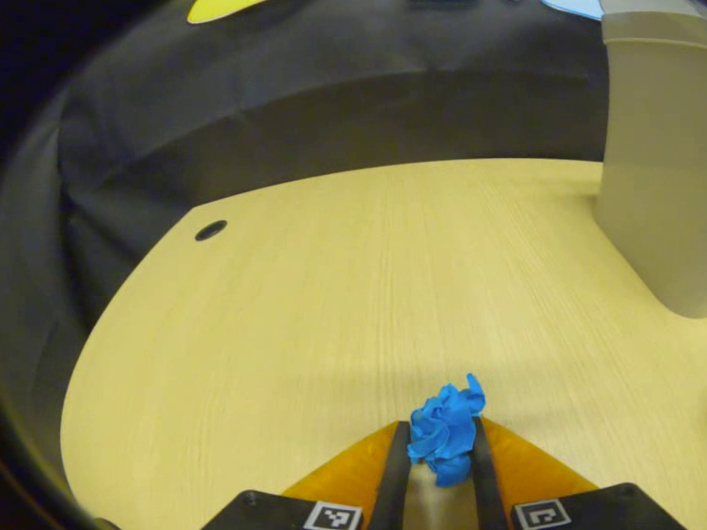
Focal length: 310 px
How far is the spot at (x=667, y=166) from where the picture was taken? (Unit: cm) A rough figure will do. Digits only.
13
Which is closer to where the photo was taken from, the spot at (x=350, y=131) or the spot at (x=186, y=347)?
spot at (x=186, y=347)
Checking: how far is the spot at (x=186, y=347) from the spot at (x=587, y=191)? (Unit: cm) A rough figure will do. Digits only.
52
